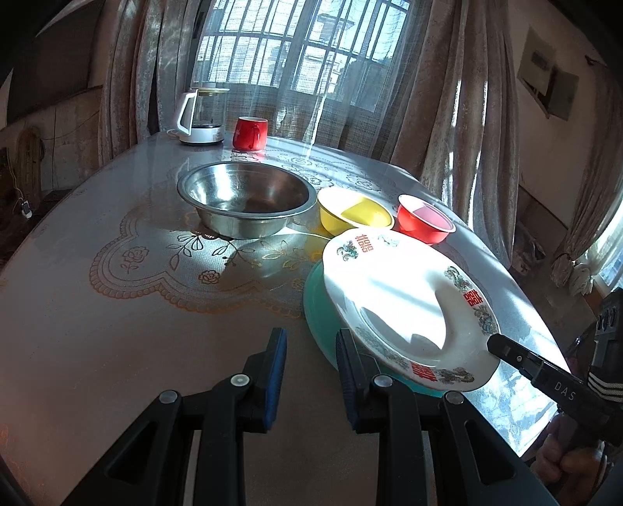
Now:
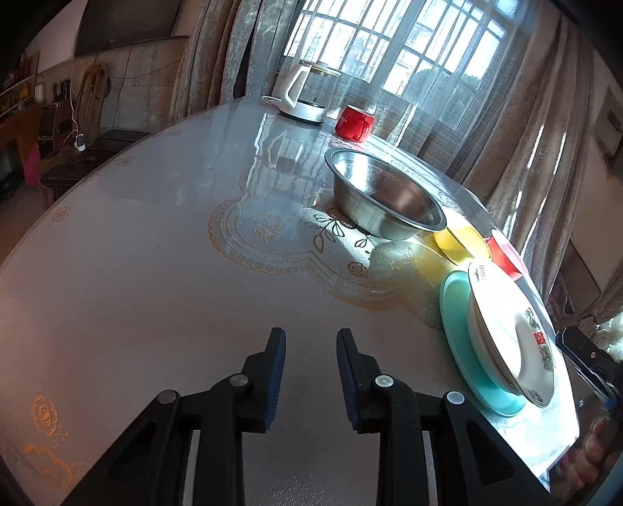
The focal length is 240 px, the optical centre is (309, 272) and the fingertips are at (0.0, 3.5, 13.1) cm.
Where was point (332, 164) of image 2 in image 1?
[181, 187]
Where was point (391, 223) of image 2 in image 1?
[248, 222]
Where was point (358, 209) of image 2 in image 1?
[215, 220]
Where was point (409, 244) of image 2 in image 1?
[283, 237]
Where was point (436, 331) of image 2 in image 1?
[300, 321]
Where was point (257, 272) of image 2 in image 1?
[119, 300]
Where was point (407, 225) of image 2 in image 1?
[263, 220]
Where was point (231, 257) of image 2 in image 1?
[101, 291]
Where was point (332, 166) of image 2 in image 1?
[180, 189]
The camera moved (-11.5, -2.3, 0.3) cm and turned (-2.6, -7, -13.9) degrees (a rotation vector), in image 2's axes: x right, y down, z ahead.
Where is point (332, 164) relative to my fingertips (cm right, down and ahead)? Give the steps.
Same point in image 1: (181, 187)
Lens distortion: too large to triangulate
Depth ≈ 24.4 cm
Right of the camera ≈ 2.5 cm
Down from the camera ≈ -11.9 cm
Offset = (right, down, depth) − fingertips = (2.5, -11.9, 24.4) − (0.0, 3.5, 13.1) = (2.5, -15.4, 11.3) cm
If I closed now, would that point be between the fingertips? no
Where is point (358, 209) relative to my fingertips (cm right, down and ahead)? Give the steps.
Same point in image 1: (215, 220)
Lens distortion: too large to triangulate
Depth ≈ 24.7 cm
Right of the camera ≈ 5.2 cm
Down from the camera ≈ -6.7 cm
Offset = (right, down, depth) − fingertips = (5.2, -6.7, 24.7) − (0.0, 3.5, 13.1) = (5.2, -10.2, 11.6) cm
If I closed now, would that point be between the fingertips? no
